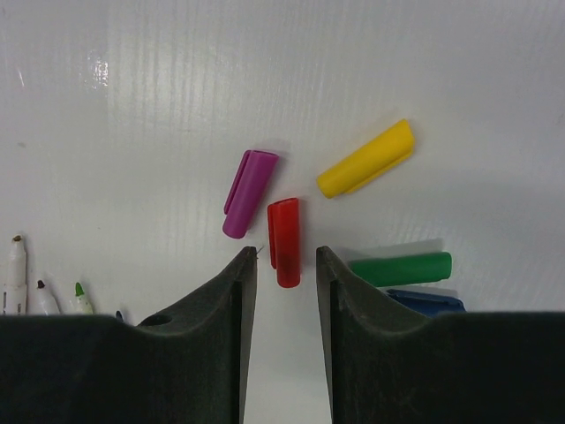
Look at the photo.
Looking through the camera, the purple cap at pixel (258, 163) is about 14.4 cm away.
Looking through the camera, the yellow cap at pixel (391, 147) is about 13.3 cm away.
Looking through the camera, the red cap at pixel (283, 214) is about 15.0 cm away.
For alignment with the yellow cap at pixel (391, 147), the direction of travel is right.
The left/right displacement of the purple cap at pixel (258, 163) relative to the tool tip is 1.1 cm left.
